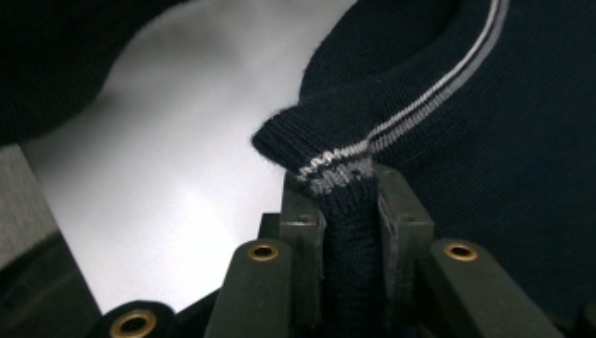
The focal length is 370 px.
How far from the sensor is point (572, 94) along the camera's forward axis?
0.169 metres

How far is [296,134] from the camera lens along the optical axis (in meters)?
0.093

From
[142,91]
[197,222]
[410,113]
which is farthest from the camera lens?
[142,91]

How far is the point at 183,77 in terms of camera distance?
184 millimetres

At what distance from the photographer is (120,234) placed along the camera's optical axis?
15.0cm

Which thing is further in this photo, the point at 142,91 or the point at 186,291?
the point at 142,91

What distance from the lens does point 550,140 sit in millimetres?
162

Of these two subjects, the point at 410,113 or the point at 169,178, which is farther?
the point at 169,178

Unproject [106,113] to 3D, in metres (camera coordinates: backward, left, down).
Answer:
(-0.178, 0.090, -0.026)

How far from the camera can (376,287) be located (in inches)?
3.40

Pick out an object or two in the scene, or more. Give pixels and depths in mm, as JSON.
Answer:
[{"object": "striped hem", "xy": [340, 169], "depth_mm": 91}]

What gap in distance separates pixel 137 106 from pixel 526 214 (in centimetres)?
17.8

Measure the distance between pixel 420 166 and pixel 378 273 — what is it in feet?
0.217

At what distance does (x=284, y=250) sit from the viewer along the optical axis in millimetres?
71

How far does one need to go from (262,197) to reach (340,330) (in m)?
0.076

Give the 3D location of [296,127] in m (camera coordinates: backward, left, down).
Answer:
(-0.094, 0.000, -0.011)

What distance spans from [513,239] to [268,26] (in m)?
0.152

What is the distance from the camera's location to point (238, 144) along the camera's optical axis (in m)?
0.164
